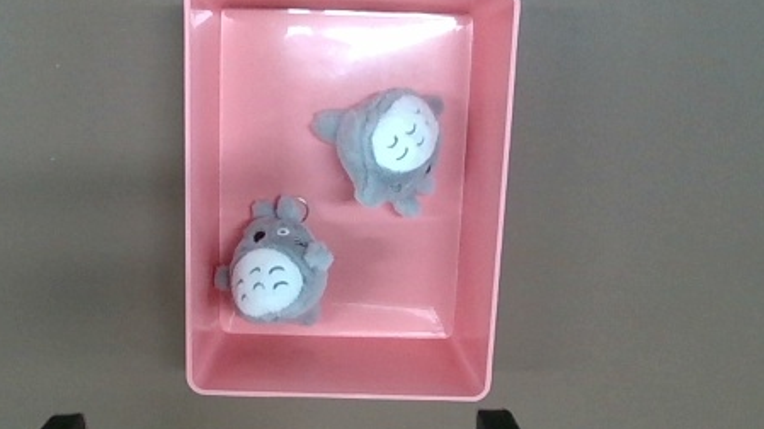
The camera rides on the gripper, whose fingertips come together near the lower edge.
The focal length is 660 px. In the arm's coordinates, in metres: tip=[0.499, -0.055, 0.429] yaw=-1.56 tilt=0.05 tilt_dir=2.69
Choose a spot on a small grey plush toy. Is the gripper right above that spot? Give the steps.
Small grey plush toy: at (383, 137)
Spot straight below the gripper: (318, 173)
Error right in the picture: about 0.052 m
Error up in the picture: about 0.038 m
Picture right, in the arm's axes = (cos(yaw), sin(yaw)) = (cos(-1.56), sin(-1.56)) = (0.011, -1.000)
Picture up, in the arm's axes = (-sin(yaw), cos(yaw)) = (1.000, 0.011)
Move = error right * picture right + error up * picture up = 0.052 * (0.011, -1.000) + 0.038 * (1.000, 0.011) = (0.039, -0.052) m
New position = tip + move = (0.499, -0.055) + (0.039, -0.052) = (0.538, -0.107) m
Distance to move = sqrt(0.039^2 + (-0.052)^2) = 0.065 m
Lined up (within 0.02 m)? 0.065 >= 0.02, so no
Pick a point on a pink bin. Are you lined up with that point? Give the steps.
Pink bin: at (281, 51)
Spot straight below the gripper: (318, 173)
Error right in the picture: about -0.030 m
Error up in the picture: about 0.108 m
Picture right, in the arm's axes = (cos(yaw), sin(yaw)) = (cos(-1.56), sin(-1.56)) = (0.011, -1.000)
Picture up, in the arm's axes = (-sin(yaw), cos(yaw)) = (1.000, 0.011)
Move = error right * picture right + error up * picture up = -0.030 * (0.011, -1.000) + 0.108 * (1.000, 0.011) = (0.108, 0.031) m
New position = tip + move = (0.499, -0.055) + (0.108, 0.031) = (0.607, -0.024) m
Distance to move = sqrt(0.108^2 + 0.031^2) = 0.112 m
Lined up (within 0.02 m)? 0.112 >= 0.02, so no
